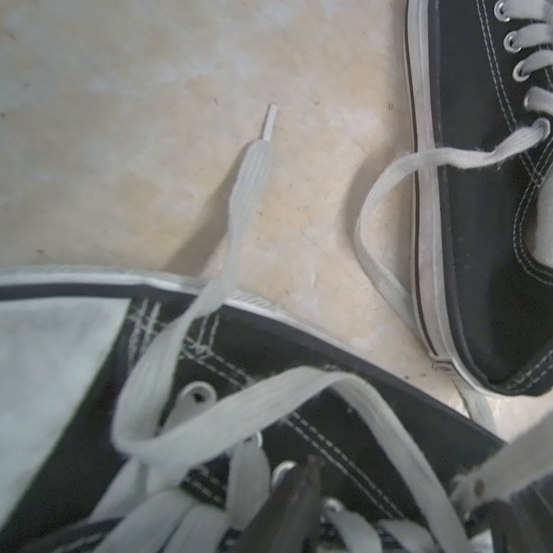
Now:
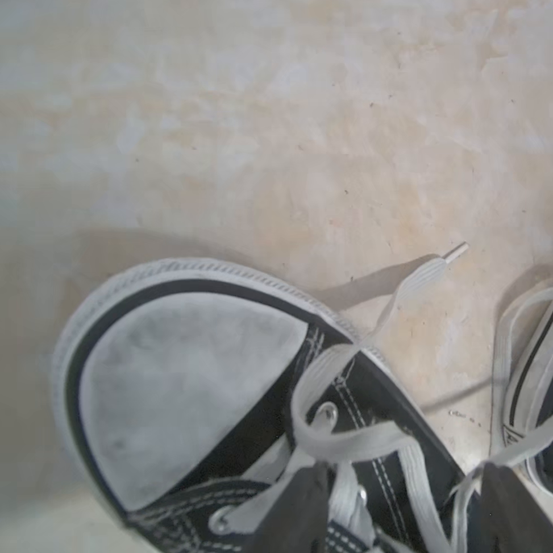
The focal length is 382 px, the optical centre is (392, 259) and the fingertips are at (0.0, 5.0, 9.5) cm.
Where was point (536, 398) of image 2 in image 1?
[439, 310]
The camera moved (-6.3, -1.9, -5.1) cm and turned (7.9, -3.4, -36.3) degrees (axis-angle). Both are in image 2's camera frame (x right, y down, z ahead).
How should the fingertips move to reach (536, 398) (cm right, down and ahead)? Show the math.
Same point in image 1: (439, 310)
Lens distortion: small
With the camera's turn undone = (439, 310) rotated by (-7.9, 3.4, 36.3) degrees = (405, 388)
Disparity in x = 405 - 536 = -131 px
Pixels from centre = 405 - 392 = 13 px
Depth = (focal length × move right - pixels from centre × move ahead) / disparity = (382 × (-6.3) - 13 × (-5.1)) / (-131) = (-2406.6 - (-66.3)) / (-131) = -2340.3 / (-131) = 17.9 cm
Right of the camera ≈ 6.7 cm
Down from the camera ≈ 6.1 cm
Offset = (right, down, depth) - fingertips = (6.7, 6.1, 17.9) - (0.0, 5.0, 9.5) = (6.7, 1.1, 8.4) cm
Between the fingers? no
